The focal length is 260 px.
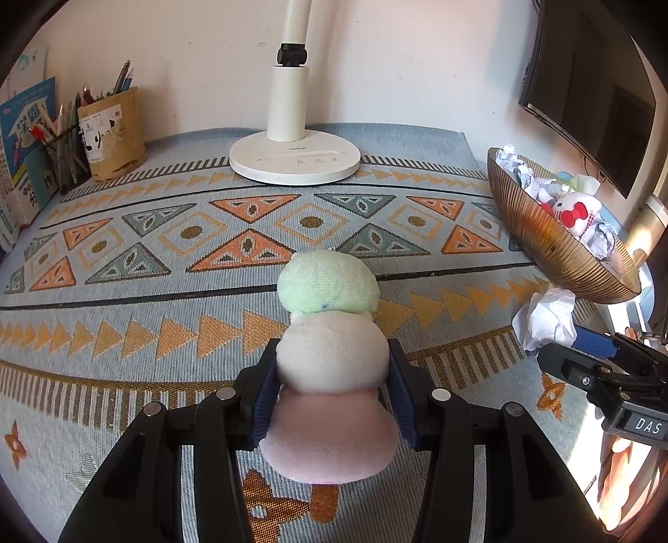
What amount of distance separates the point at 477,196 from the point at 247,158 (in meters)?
0.30

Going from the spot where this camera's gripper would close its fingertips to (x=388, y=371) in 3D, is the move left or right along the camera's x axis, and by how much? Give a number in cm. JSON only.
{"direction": "right", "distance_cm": 2.4}

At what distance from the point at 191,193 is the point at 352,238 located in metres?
0.17

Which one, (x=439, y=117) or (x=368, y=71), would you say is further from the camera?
(x=439, y=117)

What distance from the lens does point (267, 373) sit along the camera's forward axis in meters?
0.09

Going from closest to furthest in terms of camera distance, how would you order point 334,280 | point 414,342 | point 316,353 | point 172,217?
point 316,353
point 334,280
point 414,342
point 172,217

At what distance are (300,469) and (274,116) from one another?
332mm

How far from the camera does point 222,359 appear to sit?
0.404 feet

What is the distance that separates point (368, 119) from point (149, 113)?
13.80 inches

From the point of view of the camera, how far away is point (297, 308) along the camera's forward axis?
0.12 m

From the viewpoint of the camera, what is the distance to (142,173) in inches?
9.71

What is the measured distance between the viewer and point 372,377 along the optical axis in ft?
0.31

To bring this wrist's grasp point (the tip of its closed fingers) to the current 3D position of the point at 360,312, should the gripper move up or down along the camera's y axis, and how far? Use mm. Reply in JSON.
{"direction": "up", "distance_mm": 19}

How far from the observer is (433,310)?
0.16m

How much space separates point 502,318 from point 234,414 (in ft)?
0.62

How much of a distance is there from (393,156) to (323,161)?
0.458 ft

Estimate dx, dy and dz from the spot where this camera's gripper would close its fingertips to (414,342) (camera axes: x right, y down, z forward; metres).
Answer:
(0.050, 0.003, 0.014)

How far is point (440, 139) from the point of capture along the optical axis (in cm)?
37.7

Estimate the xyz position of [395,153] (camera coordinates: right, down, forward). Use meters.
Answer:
(0.096, -0.188, 0.345)

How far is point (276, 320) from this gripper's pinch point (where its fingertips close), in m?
0.04

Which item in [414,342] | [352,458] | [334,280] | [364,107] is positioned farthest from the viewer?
[364,107]

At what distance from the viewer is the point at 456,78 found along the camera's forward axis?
0.30 meters

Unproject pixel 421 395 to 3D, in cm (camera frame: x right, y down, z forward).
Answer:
(3.0, 3.9, 7.6)

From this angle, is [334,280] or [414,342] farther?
[414,342]

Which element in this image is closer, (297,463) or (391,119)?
(297,463)

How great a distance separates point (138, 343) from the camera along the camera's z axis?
117 millimetres

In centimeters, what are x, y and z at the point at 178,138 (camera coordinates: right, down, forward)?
(-23.6, -21.6, 30.0)
